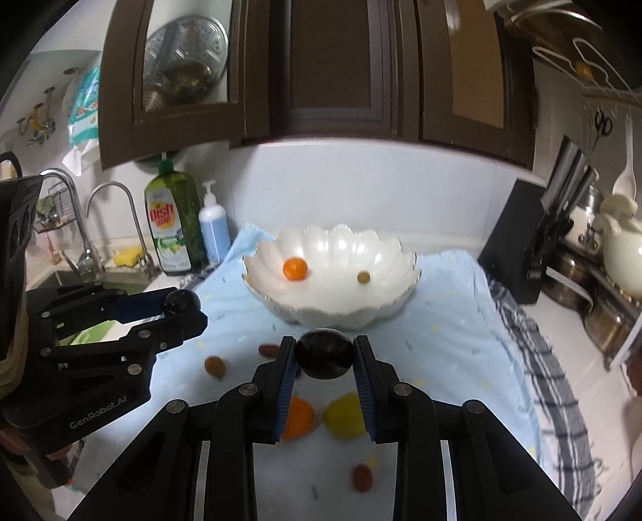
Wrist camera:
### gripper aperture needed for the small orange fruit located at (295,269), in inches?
The small orange fruit located at (295,269): about 1.8 in.

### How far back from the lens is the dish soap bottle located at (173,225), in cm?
Approximately 42.1 cm.

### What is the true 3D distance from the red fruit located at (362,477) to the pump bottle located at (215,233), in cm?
It's about 48.3 cm.

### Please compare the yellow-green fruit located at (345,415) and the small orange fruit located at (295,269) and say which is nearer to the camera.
The closer one is the yellow-green fruit.

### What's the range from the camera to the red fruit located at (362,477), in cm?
16.4 cm from the camera.

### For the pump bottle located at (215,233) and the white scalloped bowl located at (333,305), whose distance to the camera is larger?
Farther: the pump bottle

